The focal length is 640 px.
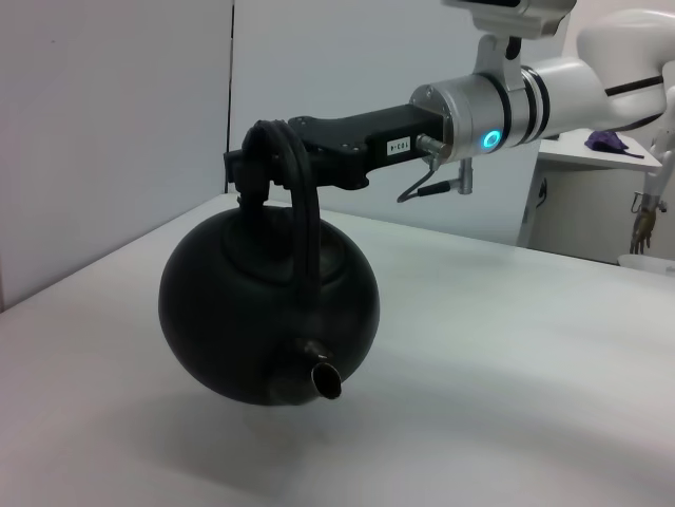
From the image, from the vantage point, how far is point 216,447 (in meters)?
0.405

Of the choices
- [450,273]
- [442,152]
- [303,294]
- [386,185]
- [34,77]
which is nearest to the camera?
[303,294]

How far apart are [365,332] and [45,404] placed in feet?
0.739

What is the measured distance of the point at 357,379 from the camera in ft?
1.608

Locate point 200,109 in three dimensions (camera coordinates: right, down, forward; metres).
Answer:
(-0.157, -0.178, 0.785)

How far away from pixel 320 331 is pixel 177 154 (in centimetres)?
48.0

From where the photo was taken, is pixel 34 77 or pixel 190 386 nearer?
pixel 190 386

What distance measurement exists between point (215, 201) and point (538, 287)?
1.404 feet

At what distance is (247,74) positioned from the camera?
2.757ft

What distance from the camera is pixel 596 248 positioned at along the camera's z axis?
7.800 ft

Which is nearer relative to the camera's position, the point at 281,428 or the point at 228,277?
the point at 228,277

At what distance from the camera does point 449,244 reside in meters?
0.789

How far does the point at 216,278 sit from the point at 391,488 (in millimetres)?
166

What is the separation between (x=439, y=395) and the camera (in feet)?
1.577

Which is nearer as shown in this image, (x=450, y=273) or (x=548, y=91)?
(x=548, y=91)

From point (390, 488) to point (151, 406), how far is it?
170 mm

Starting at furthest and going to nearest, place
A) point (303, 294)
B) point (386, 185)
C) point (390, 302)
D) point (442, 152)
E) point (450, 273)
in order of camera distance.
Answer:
1. point (386, 185)
2. point (450, 273)
3. point (390, 302)
4. point (442, 152)
5. point (303, 294)

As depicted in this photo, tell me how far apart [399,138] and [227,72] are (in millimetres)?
495

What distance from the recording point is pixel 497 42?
413 mm

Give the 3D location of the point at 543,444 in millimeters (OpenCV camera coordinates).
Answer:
(144, 128, 439)

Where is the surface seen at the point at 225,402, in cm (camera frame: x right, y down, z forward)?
(-7.3, 10.2, 44.7)

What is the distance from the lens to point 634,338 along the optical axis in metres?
0.597

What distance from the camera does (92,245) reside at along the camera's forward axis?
636 mm
